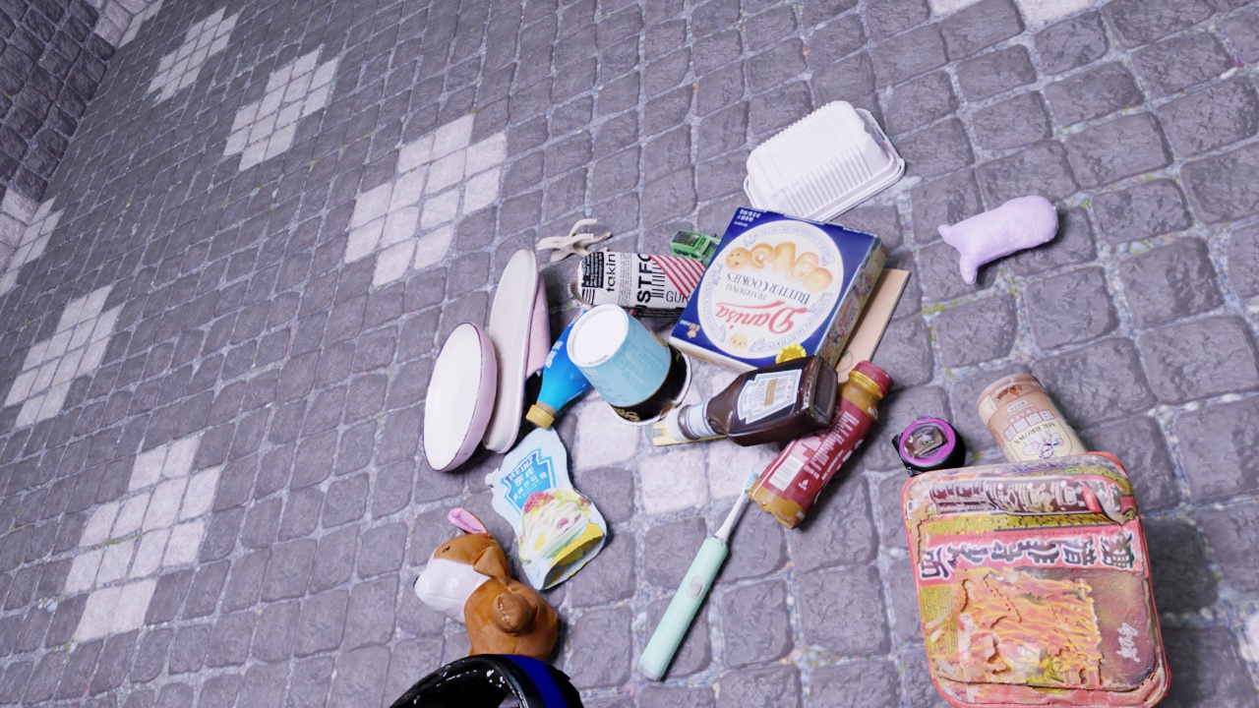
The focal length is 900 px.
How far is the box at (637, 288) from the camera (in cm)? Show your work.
Edges: (574, 279), (694, 289)
Physical size ≈ 14.0 cm
Size in the image = sqrt((694 - 574)^2 + (289 - 279)^2) = 120 px
Depth = focal length * physical size / size in the image = 900 * 14.0 / 120 = 105.0 cm
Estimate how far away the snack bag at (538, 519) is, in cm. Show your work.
Edges: (511, 450), (578, 571)
Physical size ≈ 15.7 cm
Size in the image = sqrt((578 - 511)^2 + (571 - 450)^2) = 138 px
Depth = focal length * physical size / size in the image = 900 * 15.7 / 138 = 102.4 cm
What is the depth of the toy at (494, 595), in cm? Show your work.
Edges: (441, 544), (545, 660)
Physical size ≈ 16.6 cm
Size in the image = sqrt((545 - 441)^2 + (660 - 544)^2) = 156 px
Depth = focal length * physical size / size in the image = 900 * 16.6 / 156 = 95.8 cm
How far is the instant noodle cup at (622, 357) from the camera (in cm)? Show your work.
Edges: (585, 314), (672, 408)
Physical size ≈ 14.4 cm
Size in the image = sqrt((672 - 585)^2 + (408 - 314)^2) = 128 px
Depth = focal length * physical size / size in the image = 900 * 14.4 / 128 = 101.2 cm
